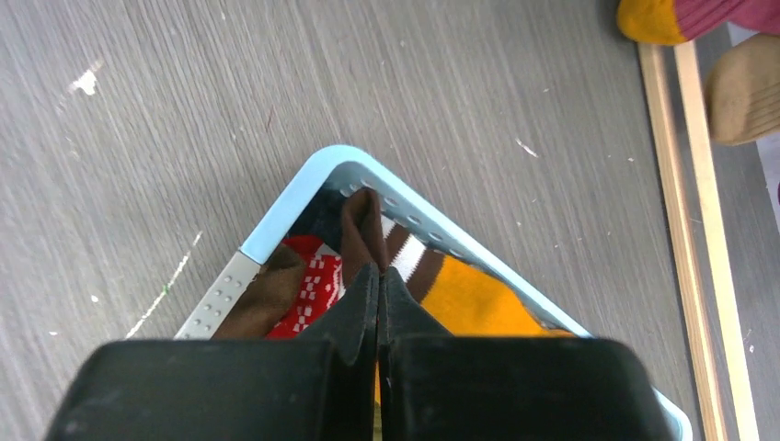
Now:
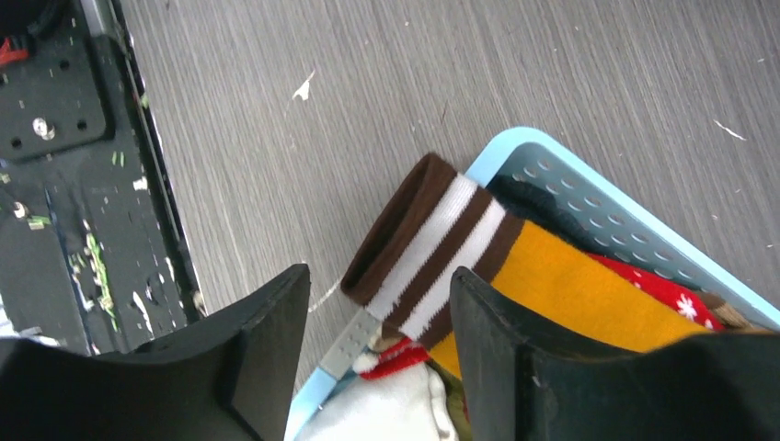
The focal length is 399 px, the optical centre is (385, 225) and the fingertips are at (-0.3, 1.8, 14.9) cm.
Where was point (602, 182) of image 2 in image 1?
[420, 201]
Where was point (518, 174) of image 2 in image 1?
[345, 189]
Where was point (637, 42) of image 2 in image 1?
[455, 63]
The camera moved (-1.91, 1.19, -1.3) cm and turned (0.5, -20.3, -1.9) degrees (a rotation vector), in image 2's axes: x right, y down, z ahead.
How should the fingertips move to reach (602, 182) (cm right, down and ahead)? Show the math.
In image 1: (420, 201)
Lens distortion: small
With the camera's turn undone = (420, 201) rotated by (-0.5, 20.3, 1.9) degrees = (574, 206)
Disparity in x = 574 - 602 = -28 px
Pixels from centre = 574 - 385 = 189 px
Depth = (focal length · move right - pixels from centre · move ahead) / disparity = (399 · (-1.91) - 189 · (-1.3)) / (-28) = (-762.09 - (-245.7)) / (-28) = -516.39 / (-28) = 18.4 cm
Right of the camera = (x - centre x) · depth / focal length = (602 - 385) · 18.4 / 399 = 10.0 cm
Down from the camera = (y - centre y) · depth / focal length = (182 - 225) · 18.4 / 399 = -2.0 cm
From the fingertips = (right, down, depth) - fingertips = (10.0, -2.0, 18.4) - (-0.3, 1.8, 14.9) = (10.3, -3.8, 3.5) cm
If I closed now, would that point be between the fingertips? no
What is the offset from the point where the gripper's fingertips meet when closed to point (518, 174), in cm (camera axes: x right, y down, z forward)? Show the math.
In image 1: (345, 189)
Lens distortion: small
With the camera's turn undone = (345, 189) rotated by (-0.5, 20.3, 1.9) degrees = (490, 193)
Disparity in x = 490 - 518 = -28 px
Pixels from centre = 490 - 385 = 105 px
Depth = (focal length · move right - pixels from centre · move ahead) / disparity = (399 · (-1.91) - 105 · (-1.3)) / (-28) = (-762.09 - (-136.5)) / (-28) = -625.59 / (-28) = 22.3 cm
Right of the camera = (x - centre x) · depth / focal length = (518 - 385) · 22.3 / 399 = 7.4 cm
Down from the camera = (y - centre y) · depth / focal length = (174 - 225) · 22.3 / 399 = -2.9 cm
From the fingertips = (right, down, depth) - fingertips = (7.4, -2.9, 22.3) - (-0.3, 1.8, 14.9) = (7.7, -4.7, 7.4) cm
If I closed now, would that point be between the fingertips? no
